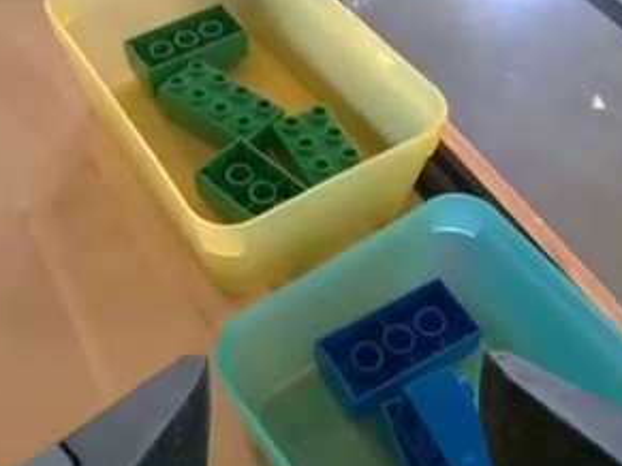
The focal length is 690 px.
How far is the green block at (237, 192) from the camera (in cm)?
35.0
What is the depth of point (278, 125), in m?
0.362
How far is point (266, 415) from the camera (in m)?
0.301
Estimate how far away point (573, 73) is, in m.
1.698
